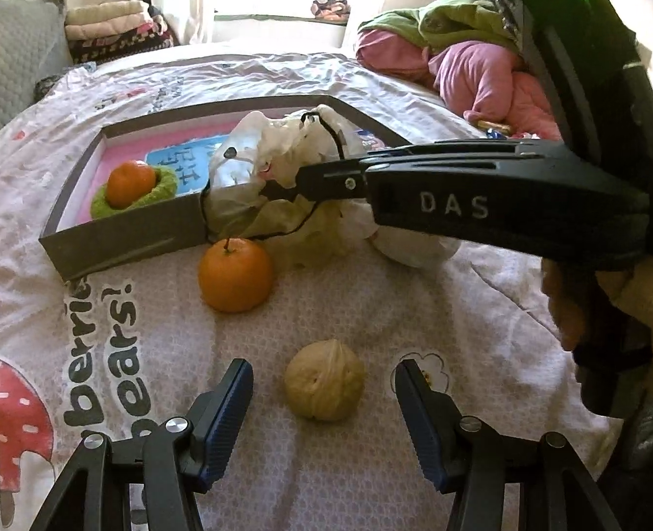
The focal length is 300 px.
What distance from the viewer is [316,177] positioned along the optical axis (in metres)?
0.143

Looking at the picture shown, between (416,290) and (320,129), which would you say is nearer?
(320,129)

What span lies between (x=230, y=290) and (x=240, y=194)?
0.056 m

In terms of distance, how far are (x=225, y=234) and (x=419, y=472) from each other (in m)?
0.156

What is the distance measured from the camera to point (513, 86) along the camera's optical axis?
511 mm

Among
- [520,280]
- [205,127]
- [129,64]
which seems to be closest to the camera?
[520,280]

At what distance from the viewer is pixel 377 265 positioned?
179mm

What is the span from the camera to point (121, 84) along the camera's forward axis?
48.7cm

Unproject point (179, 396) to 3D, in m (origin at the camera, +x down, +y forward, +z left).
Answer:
(0.057, 0.113, 0.066)

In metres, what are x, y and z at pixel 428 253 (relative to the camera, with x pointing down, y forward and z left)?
(-0.007, 0.159, -0.056)

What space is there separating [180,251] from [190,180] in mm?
85

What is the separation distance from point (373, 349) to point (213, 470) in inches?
3.81

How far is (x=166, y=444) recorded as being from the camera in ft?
0.199

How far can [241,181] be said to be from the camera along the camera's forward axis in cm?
15.8

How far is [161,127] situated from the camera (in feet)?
0.989

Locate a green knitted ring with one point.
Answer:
(145,200)

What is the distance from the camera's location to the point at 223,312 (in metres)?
0.145

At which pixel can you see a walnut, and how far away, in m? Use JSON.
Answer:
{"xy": [325, 381], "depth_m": 0.110}

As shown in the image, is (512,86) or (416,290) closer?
(416,290)
